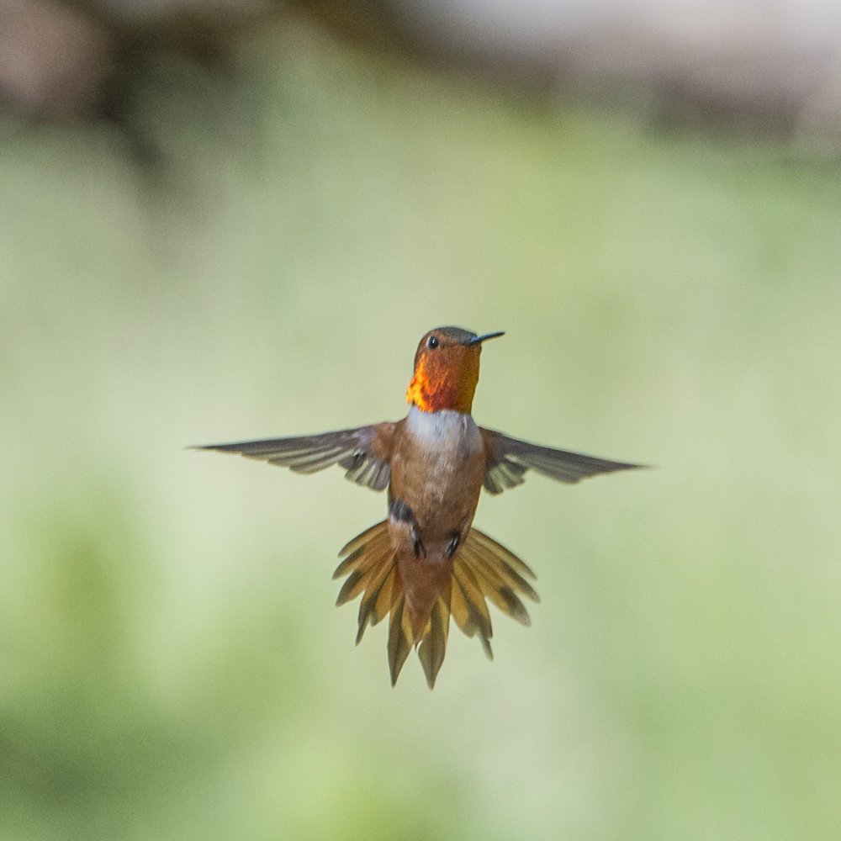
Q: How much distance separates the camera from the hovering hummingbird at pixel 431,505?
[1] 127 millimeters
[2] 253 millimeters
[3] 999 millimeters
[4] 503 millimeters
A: 2
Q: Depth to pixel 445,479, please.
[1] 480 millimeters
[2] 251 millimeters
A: 2
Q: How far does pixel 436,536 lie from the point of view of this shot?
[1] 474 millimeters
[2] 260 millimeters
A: 2
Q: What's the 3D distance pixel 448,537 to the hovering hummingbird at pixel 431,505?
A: 12 millimeters
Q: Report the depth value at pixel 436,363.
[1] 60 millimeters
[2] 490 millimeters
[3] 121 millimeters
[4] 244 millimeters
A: 4
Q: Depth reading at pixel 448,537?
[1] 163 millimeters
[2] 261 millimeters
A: 2
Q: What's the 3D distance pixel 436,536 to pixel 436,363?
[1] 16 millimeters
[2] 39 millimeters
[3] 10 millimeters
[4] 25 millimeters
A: 2
